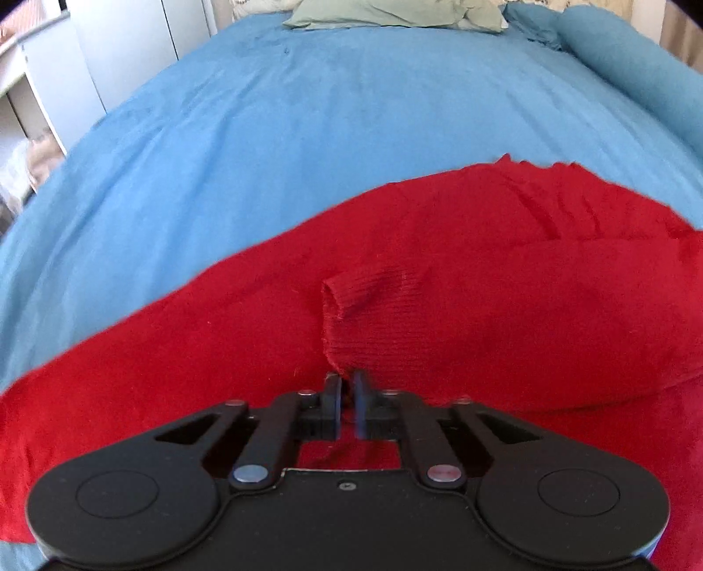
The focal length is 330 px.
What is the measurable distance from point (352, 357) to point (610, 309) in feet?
0.519

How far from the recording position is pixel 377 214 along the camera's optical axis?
0.199 metres

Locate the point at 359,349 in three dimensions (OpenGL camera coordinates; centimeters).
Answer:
(0.5, -2.0, -14.6)

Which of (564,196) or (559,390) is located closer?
(559,390)

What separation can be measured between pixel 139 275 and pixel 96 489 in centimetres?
18.4

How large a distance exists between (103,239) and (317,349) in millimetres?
213

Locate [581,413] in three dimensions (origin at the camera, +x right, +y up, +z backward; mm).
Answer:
(119, -56, -129)

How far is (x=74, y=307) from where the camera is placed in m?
0.179

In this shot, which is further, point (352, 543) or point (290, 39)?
point (290, 39)

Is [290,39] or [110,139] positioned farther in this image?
[290,39]

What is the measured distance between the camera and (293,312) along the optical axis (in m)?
0.164

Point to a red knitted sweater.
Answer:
(505, 247)

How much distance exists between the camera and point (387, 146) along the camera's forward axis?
25.8cm

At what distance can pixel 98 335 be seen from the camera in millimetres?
160

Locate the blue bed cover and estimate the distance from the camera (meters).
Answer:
[330, 113], 0.301 meters

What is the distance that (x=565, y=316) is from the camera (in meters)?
0.151

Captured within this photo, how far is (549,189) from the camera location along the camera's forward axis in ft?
0.710

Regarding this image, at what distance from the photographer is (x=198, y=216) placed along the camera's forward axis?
0.725 feet

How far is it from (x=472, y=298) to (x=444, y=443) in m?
0.102
